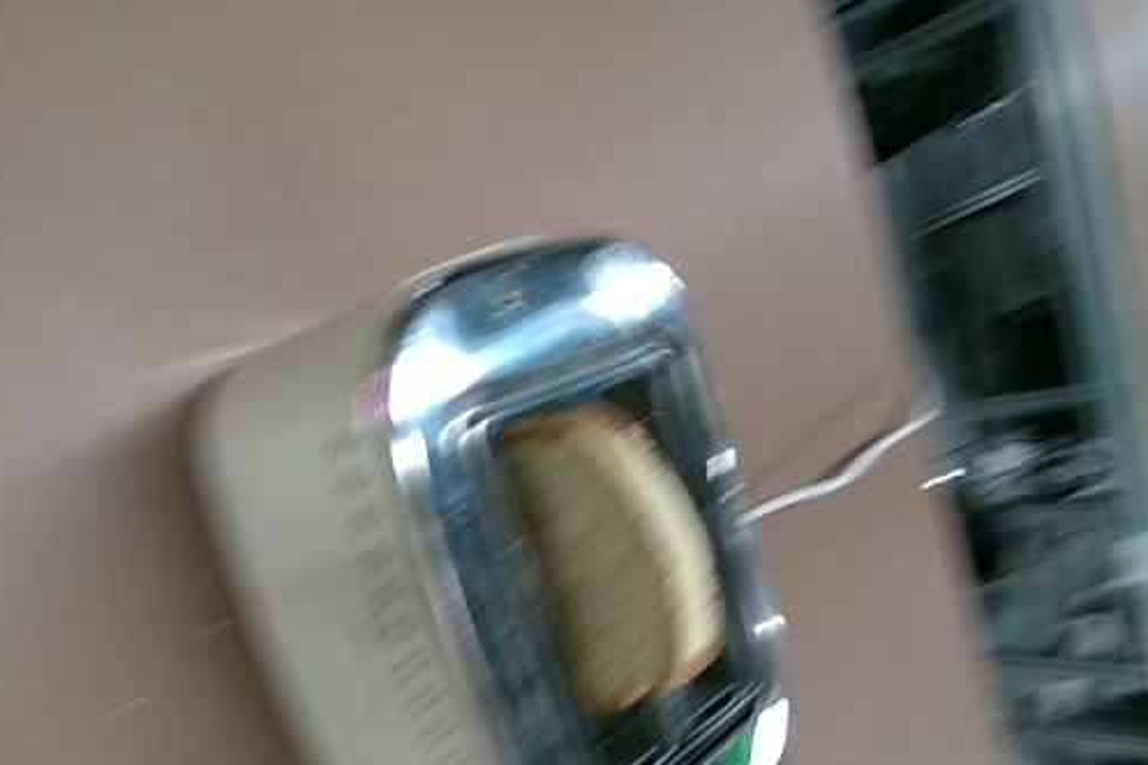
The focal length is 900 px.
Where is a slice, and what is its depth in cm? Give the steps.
Location: (613, 555)
Endpoints: (571, 408), (668, 693)
Size in pixels = √((668 − 571)² + (693 − 408)²) = 301 px
Physical size ≈ 10.2 cm
Depth = focal length × physical size ÷ size in pixels = 900 × 10.2 ÷ 301 = 30.5 cm
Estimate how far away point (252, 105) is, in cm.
43.4
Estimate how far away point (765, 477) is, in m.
0.685
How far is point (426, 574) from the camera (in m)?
0.285
